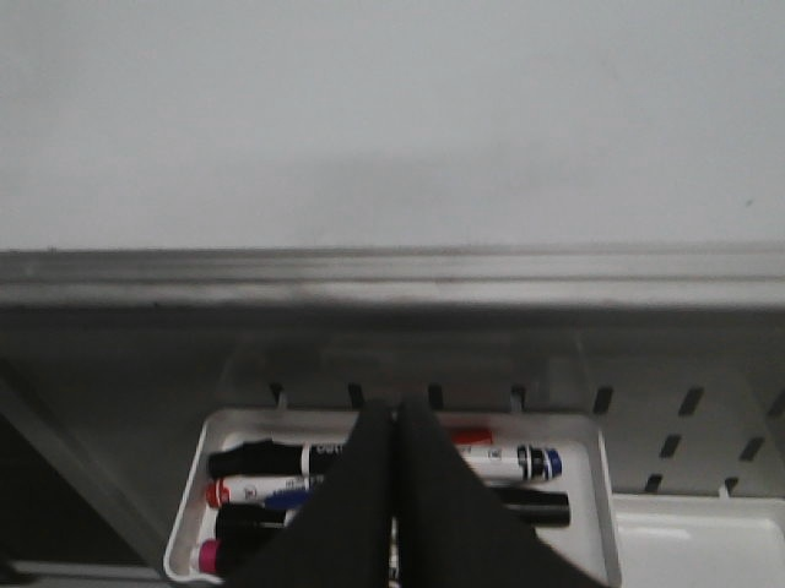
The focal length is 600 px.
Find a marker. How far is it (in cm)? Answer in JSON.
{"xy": [494, 462], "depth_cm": 28.7}
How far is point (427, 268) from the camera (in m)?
0.175
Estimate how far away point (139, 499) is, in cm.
41.4
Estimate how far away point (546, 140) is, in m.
0.172
